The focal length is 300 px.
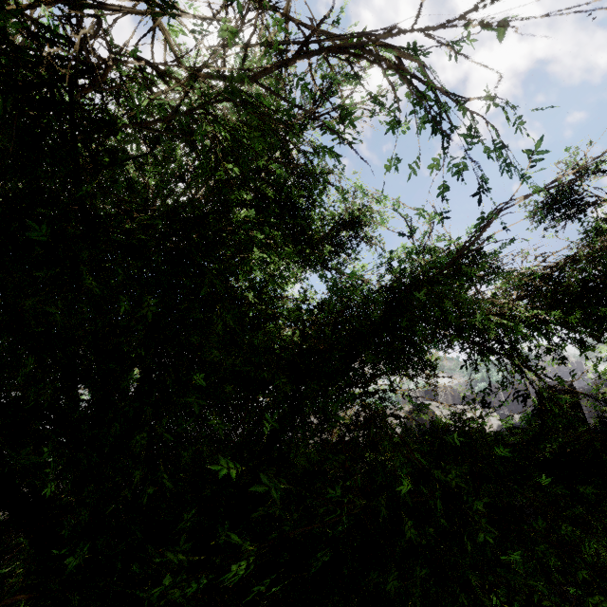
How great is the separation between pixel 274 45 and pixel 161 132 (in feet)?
2.55

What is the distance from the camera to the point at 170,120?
1709mm

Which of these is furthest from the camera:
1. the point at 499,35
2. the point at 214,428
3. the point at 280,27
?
the point at 214,428

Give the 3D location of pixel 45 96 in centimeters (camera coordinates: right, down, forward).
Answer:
(-121, -97, 143)

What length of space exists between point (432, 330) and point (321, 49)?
295 cm

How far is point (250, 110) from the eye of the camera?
47.1 inches

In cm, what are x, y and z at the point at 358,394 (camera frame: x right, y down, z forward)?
(47, 77, 259)

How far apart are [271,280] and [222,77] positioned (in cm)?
132

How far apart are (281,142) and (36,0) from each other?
111 cm

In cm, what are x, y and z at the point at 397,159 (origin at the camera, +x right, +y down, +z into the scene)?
(57, -87, 183)

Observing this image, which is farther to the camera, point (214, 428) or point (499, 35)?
point (214, 428)

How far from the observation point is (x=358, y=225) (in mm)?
6914

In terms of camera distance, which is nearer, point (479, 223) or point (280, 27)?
point (280, 27)

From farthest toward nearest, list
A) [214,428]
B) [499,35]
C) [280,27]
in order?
[214,428] → [280,27] → [499,35]

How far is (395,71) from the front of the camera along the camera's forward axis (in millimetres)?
763

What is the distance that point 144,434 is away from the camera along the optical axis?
1.65 meters

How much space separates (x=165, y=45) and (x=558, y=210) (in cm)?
869

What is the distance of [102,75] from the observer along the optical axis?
3.81 feet

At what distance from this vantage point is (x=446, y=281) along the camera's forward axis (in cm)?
205

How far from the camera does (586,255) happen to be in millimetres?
3586

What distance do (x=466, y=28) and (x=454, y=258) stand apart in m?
2.14

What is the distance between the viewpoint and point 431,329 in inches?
128
